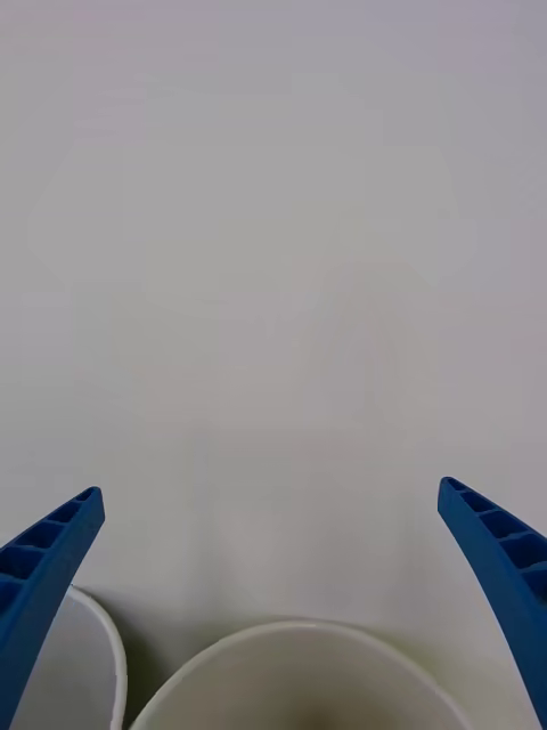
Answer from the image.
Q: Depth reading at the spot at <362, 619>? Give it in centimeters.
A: 29 centimeters
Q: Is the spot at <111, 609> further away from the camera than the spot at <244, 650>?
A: Yes
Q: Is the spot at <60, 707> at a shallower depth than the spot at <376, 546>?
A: No
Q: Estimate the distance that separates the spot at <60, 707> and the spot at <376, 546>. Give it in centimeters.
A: 26 centimeters
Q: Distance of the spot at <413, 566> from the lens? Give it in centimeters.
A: 27 centimeters
